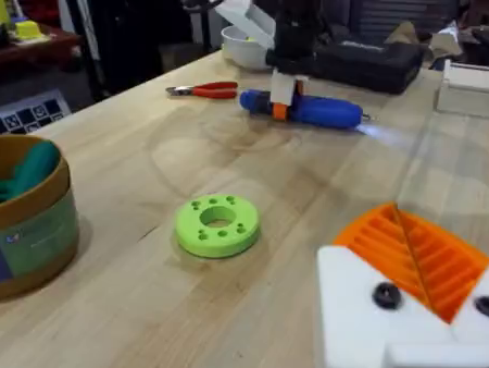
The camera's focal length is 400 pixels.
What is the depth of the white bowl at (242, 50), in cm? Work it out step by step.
Physical size ≈ 11.3 cm
Edge pixels: (222, 34), (267, 68)
Apparent size = √((267 − 222)² + (68 − 34)²) = 56 px
Distance = focal length × physical size ÷ apparent size = 400 × 11.3 ÷ 56 = 80.7 cm
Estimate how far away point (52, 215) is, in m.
0.340
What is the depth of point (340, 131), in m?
0.643
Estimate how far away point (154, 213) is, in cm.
45.4
